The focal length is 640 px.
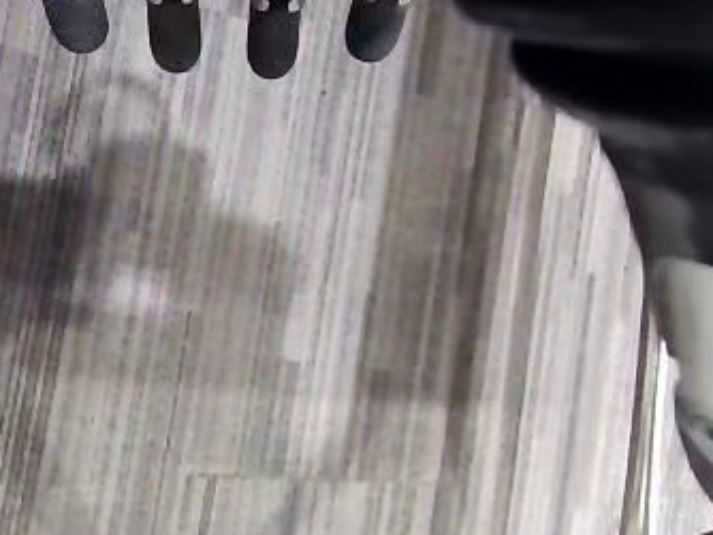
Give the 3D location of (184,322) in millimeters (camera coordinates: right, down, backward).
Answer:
(-166, 54, -616)

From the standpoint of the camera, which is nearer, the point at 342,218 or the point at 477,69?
the point at 342,218

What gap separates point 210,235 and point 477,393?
14.61 inches

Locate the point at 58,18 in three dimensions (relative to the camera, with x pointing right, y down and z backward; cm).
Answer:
(-6.4, -5.4, -12.8)

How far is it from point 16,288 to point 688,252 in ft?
1.837

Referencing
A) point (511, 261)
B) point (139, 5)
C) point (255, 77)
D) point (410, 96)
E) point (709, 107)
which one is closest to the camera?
point (709, 107)

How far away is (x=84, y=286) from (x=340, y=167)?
29.0cm

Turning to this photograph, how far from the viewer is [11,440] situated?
546mm

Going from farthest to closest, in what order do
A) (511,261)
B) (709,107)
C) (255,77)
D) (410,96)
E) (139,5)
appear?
1. (511,261)
2. (410,96)
3. (255,77)
4. (139,5)
5. (709,107)

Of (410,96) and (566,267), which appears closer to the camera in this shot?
(410,96)

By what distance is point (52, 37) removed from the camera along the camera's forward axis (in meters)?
0.534

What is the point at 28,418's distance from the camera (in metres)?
0.552

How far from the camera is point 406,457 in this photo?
75.4cm

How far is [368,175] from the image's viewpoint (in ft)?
2.310

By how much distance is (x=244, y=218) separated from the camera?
0.637 m

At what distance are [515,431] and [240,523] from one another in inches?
13.75

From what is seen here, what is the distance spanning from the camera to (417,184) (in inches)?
28.95

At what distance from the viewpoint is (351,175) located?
0.694 meters

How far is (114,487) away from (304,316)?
0.245 metres

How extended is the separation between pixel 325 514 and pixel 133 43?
0.519m

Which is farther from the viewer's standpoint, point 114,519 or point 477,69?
point 477,69

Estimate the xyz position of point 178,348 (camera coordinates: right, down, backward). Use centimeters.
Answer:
(-17.2, 7.9, -61.4)

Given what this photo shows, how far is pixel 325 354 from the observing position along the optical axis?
0.694 meters
